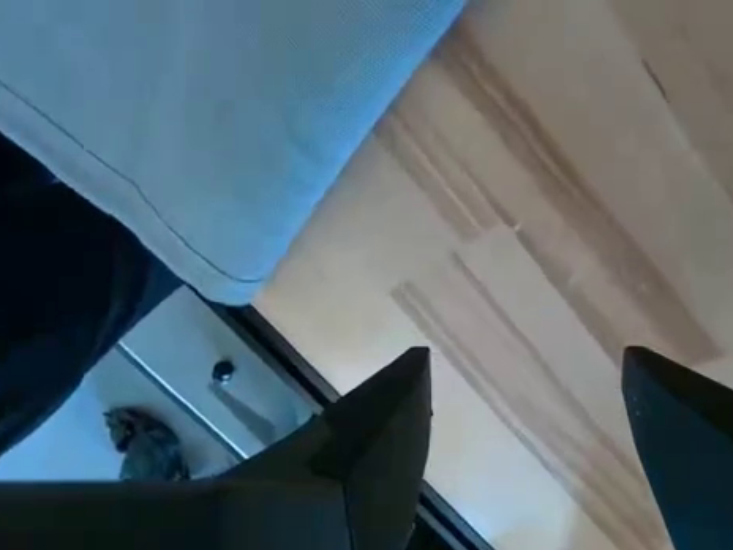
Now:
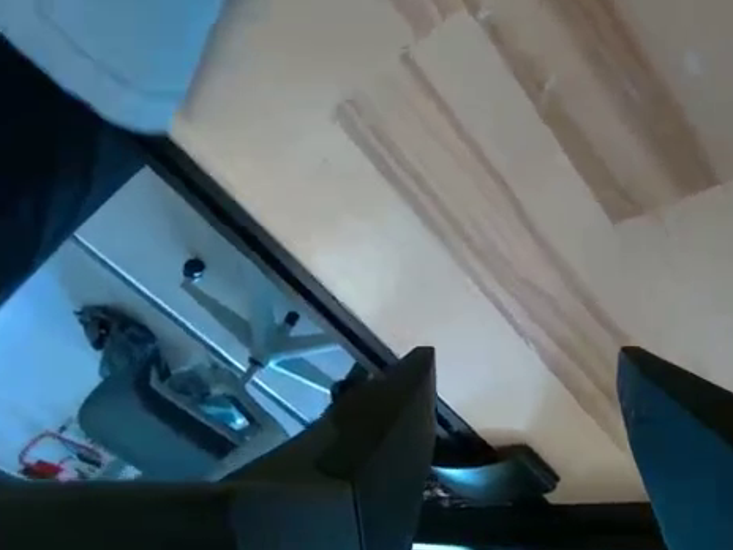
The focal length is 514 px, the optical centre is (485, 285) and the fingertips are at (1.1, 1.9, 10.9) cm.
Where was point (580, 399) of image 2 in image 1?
[606, 531]
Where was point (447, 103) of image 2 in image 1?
[487, 288]
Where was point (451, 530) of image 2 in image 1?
out of view
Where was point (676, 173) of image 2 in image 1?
[684, 348]
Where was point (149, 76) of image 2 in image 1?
[244, 265]
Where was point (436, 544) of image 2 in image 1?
out of view
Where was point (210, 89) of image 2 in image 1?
[289, 271]
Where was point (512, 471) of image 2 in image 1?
out of view
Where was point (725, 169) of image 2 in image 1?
[725, 344]
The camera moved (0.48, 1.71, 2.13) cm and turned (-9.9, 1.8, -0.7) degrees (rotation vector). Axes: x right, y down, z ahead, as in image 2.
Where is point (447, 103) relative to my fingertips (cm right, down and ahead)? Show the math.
Same point in image 1: (487, 288)
Lens distortion: small
With the camera's turn undone = (487, 288) rotated by (9.9, -1.8, 0.7) degrees = (471, 198)
Parallax in y = 198 − 103 = 95 px
Pixels from centre = 198 − 285 = -87 px
Depth = (focal length × move down − pixels from centre × move ahead) ÷ parallax = (514 × 1.71 − (-87) × 2.13) ÷ 95 = (878.94 − (-185.31)) ÷ 95 = 1064.25 ÷ 95 = 11.2 cm
Right of the camera = (x − centre x) × depth ÷ focal length = (447 − 485) × 11.2 ÷ 514 = -0.8 cm
Down from the camera = (y − centre y) × depth ÷ focal length = (103 − 285) × 11.2 ÷ 514 = -4.0 cm
From the fingertips = (right, down, depth) − fingertips = (-0.8, -4.0, 11.2) − (1.1, 1.9, 10.9) = (-1.9, -5.9, 0.3) cm
Would the fingertips close on that exact spot? no
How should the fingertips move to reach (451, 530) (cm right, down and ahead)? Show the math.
Same point in image 1: out of view, so can't triangulate
Depth by eye ≈ 23.9 cm
Right of the camera = (x − centre x) × depth ÷ focal length = (451 − 485) × 23.9 ÷ 514 = -1.6 cm
Down from the camera = (y − centre y) × depth ÷ focal length = (530 − 285) × 23.9 ÷ 514 = 11.4 cm
From the fingertips = (right, down, depth) − fingertips = (-1.6, 11.4, 23.9) − (1.1, 1.9, 10.9) = (-2.7, 9.5, 13.0) cm
Would the fingertips close on that exact spot? no
